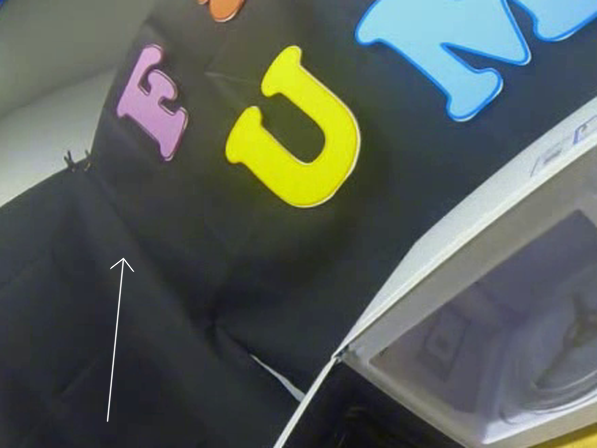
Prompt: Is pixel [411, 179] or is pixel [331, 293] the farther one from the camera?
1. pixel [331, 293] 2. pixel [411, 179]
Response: 1. pixel [331, 293]

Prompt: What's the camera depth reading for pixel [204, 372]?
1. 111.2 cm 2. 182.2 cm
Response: 1. 111.2 cm

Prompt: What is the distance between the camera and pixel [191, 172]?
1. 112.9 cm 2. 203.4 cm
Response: 1. 112.9 cm

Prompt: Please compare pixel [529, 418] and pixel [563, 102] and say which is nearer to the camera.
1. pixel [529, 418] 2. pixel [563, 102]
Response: 1. pixel [529, 418]

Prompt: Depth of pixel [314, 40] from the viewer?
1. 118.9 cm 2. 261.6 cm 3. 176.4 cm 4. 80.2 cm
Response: 4. 80.2 cm

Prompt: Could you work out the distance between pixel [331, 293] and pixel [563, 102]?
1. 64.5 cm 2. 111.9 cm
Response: 1. 64.5 cm

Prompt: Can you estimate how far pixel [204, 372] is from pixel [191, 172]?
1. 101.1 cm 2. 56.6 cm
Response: 2. 56.6 cm

